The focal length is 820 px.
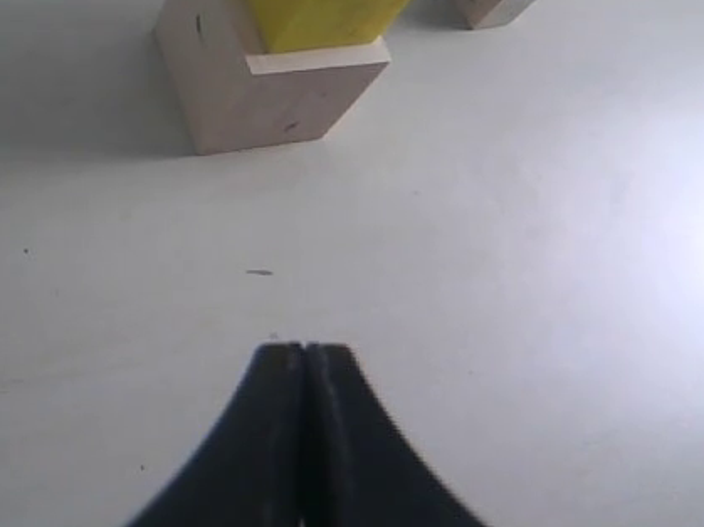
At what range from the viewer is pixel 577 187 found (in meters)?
0.542

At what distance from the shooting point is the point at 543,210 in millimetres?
520

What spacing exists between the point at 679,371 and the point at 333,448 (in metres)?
0.474

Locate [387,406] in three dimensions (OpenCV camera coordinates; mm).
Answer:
(17, 70, 418)

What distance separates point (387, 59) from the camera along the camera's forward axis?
398 millimetres

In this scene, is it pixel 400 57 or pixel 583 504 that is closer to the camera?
pixel 583 504

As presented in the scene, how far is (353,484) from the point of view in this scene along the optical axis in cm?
8.3

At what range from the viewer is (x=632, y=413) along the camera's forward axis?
1.603 feet

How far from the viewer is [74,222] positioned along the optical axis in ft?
1.236

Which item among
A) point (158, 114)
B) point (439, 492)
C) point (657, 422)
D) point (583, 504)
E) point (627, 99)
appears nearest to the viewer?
point (439, 492)

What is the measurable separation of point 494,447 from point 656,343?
0.144m

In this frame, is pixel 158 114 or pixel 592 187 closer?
pixel 158 114

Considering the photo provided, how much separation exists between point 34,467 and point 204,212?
0.463 ft

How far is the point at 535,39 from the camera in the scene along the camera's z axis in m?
0.581

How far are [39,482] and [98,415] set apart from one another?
0.034 metres

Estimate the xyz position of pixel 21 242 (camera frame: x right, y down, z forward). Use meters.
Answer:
(-0.147, -0.009, 0.362)

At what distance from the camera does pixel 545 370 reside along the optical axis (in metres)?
0.472

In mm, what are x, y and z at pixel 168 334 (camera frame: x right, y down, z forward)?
(-84, 33, 379)

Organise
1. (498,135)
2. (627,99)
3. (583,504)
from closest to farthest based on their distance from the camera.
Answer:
(583,504) → (498,135) → (627,99)

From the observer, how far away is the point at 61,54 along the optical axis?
1.329 feet

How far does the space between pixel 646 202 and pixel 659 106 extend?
93mm

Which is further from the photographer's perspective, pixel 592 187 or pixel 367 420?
pixel 592 187

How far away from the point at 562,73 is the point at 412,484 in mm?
539
